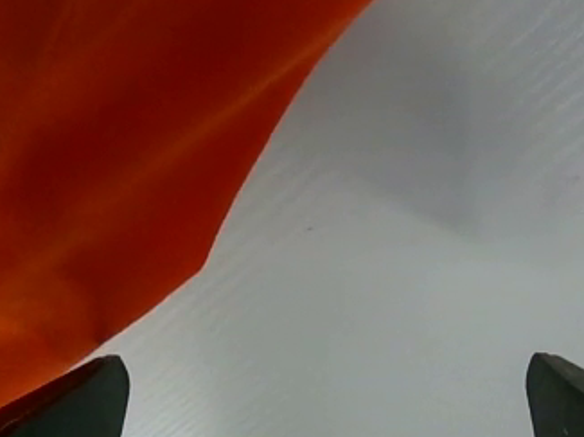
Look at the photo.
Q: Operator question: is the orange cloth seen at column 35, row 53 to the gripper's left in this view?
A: Yep
